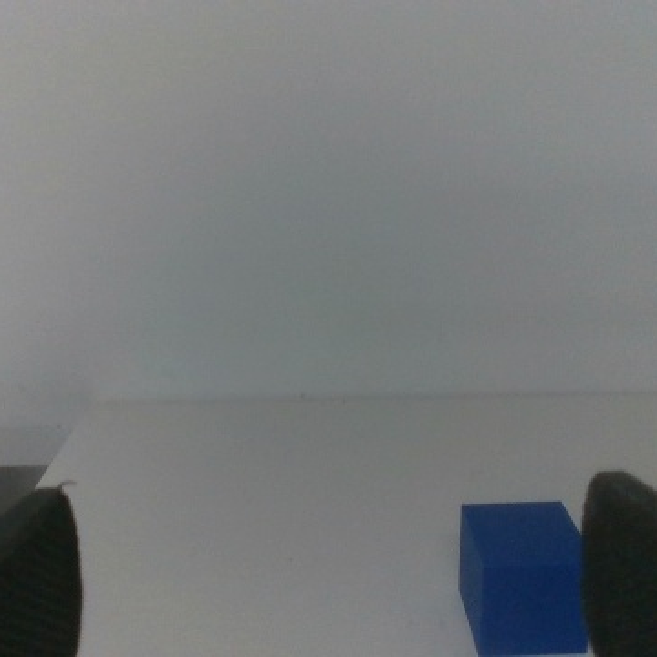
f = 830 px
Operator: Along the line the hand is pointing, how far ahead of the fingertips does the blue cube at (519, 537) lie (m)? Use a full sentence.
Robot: Moving straight along its axis, the tool tip reaches the level of the blue cube at (519, 537) after 0.222 m.
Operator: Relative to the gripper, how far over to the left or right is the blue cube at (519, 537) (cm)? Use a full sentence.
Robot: In the left-right direction, the blue cube at (519, 537) is displaced from the claw by 9.6 cm to the right.
